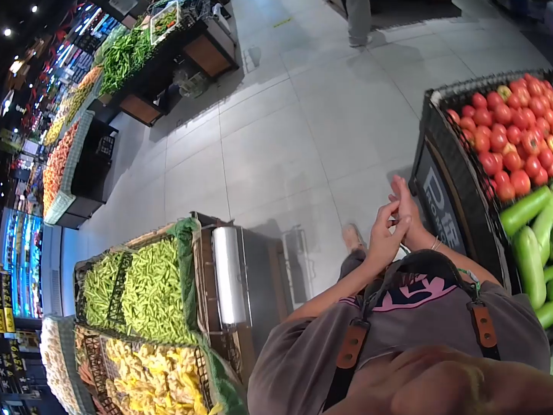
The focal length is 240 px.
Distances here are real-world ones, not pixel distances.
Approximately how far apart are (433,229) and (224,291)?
1.060m

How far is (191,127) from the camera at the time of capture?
2.444 meters

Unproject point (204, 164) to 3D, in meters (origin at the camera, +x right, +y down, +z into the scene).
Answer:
(-0.703, -0.426, 2.198)

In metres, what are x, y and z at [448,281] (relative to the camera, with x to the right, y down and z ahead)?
(0.239, 0.099, 0.249)

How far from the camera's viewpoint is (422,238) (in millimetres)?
363

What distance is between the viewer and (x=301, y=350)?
0.773 feet

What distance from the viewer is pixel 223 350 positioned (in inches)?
31.31

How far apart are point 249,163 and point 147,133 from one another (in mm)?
2097

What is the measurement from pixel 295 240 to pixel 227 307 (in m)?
0.896

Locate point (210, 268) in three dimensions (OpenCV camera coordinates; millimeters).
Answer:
(-249, 230, 844)

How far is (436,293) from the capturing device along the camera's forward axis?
0.800ft

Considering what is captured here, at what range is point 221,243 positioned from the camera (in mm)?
867

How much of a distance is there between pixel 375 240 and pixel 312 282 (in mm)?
1154

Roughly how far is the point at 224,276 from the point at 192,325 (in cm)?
22.5

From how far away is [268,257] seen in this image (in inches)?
53.45

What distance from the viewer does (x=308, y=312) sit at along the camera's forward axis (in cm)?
39.1

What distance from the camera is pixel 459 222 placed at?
0.638m
